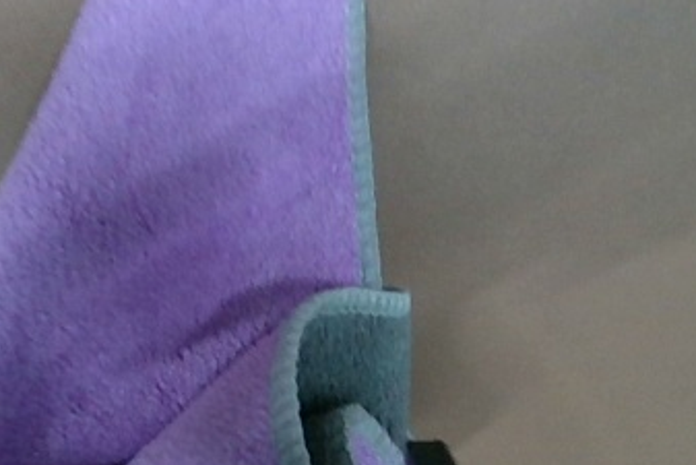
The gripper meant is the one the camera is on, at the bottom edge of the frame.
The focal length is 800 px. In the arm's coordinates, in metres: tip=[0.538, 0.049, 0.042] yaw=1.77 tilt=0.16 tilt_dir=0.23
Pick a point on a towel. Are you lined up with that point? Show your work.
Towel: at (157, 379)
Spot straight below the gripper: (181, 455)
Offset right in the image ≈ -0.007 m
Offset up in the image ≈ 0.001 m
Image right, in the arm's axes = (cos(yaw), sin(yaw)) = (cos(1.77), sin(1.77)) = (-0.198, 0.980)
Image up, in the arm's axes = (-sin(yaw), cos(yaw)) = (-0.980, -0.198)
Move = offset right · image right + offset up · image up = -0.007 · (-0.198, 0.980) + 0.001 · (-0.980, -0.198) = (0.000, -0.007) m
New position = tip + move = (0.538, 0.049) + (0.000, -0.007) = (0.538, 0.042) m
Length of the move = √(0.000² + (-0.007)²) = 0.007 m
Lined up (within 0.02 m)? 0.007 < 0.02, so yes
